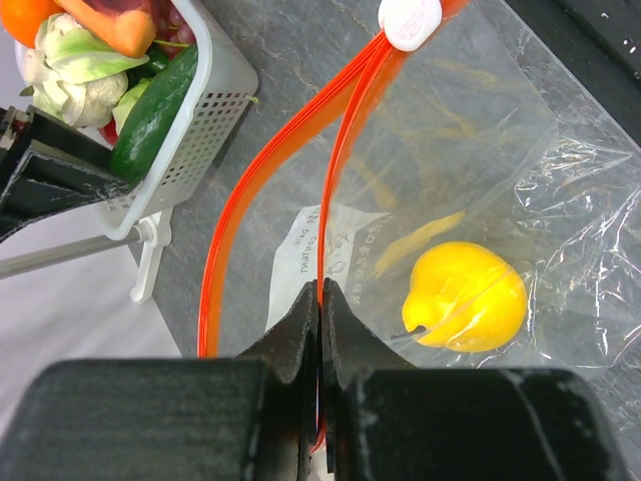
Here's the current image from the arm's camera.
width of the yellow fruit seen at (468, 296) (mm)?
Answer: 71mm
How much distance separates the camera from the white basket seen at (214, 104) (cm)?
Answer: 36.0cm
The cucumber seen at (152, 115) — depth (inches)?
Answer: 13.8in
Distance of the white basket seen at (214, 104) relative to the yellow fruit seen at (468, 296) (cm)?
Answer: 27.6cm
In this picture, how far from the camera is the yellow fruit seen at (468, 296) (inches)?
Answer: 9.1in
